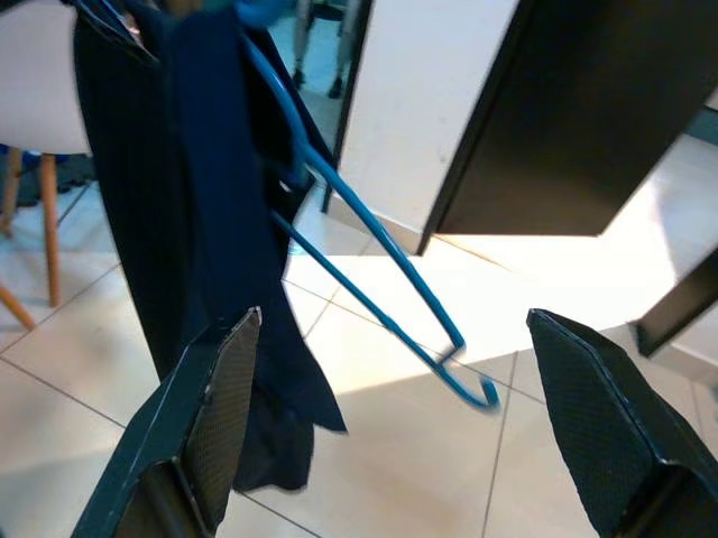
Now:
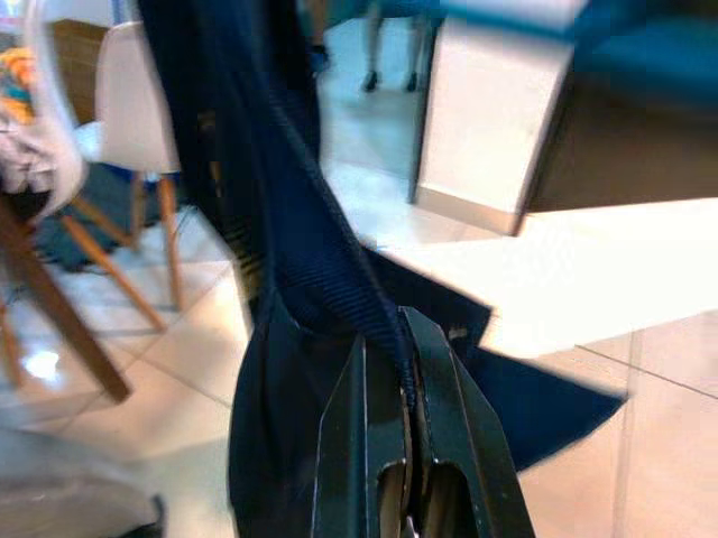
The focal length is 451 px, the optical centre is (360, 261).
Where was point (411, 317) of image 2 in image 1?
on the gripper
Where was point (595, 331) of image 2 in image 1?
[481, 353]
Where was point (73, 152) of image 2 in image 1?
out of view
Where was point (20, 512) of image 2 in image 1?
out of view
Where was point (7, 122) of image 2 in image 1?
out of view
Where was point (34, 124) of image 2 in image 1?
out of view
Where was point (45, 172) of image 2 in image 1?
out of view
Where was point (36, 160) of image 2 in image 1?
out of view
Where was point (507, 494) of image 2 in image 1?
on the gripper
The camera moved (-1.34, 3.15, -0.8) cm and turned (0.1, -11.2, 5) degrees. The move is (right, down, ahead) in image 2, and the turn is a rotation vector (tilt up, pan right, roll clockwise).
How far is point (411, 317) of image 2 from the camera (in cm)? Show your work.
In image 1: it moves with the camera, so can't triangulate
Depth: about 8.7 cm
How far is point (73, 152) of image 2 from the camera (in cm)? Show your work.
In image 1: out of view, so can't triangulate
Depth: about 90.1 cm
